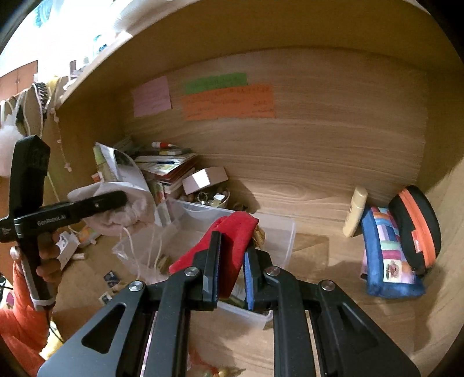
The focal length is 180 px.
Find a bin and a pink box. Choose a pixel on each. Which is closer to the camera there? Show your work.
Bin: pixel (281, 232), depth: about 27.7 cm
Pink box: pixel (204, 180), depth: about 34.6 cm
Comparison: 27.7 < 34.6
Closer to the camera: bin
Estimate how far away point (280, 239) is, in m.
0.286
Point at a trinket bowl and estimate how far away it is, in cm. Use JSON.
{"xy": [213, 199], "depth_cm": 37.2}
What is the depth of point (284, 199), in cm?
37.5
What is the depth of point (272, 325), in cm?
18.8
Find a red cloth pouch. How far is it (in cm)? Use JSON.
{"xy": [235, 229], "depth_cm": 11.2}
